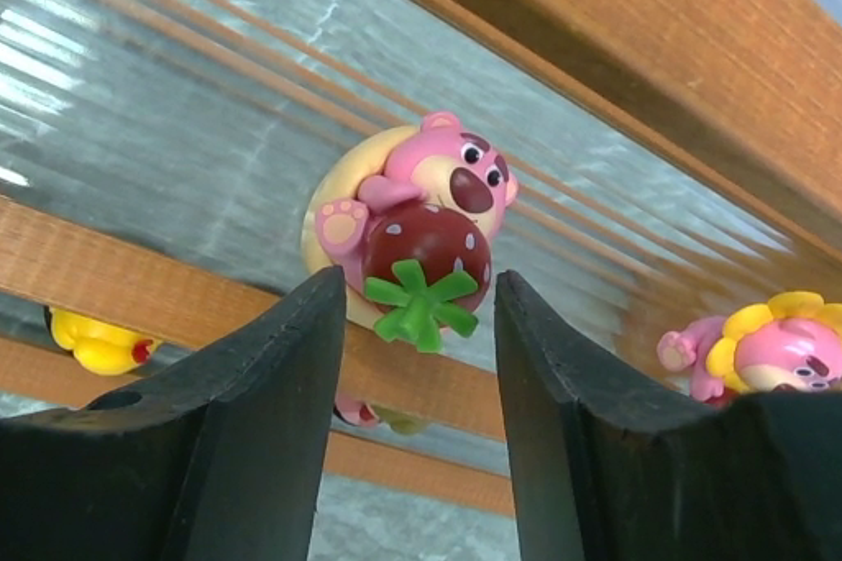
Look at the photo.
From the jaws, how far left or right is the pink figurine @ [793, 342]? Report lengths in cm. Right: 12.4 centimeters
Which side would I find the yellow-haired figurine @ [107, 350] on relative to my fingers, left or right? Left
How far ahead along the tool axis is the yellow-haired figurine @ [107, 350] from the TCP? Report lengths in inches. 0.8 inches
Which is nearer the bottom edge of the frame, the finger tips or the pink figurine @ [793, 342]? The pink figurine @ [793, 342]
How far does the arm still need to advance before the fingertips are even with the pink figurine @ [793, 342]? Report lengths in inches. 0.8 inches
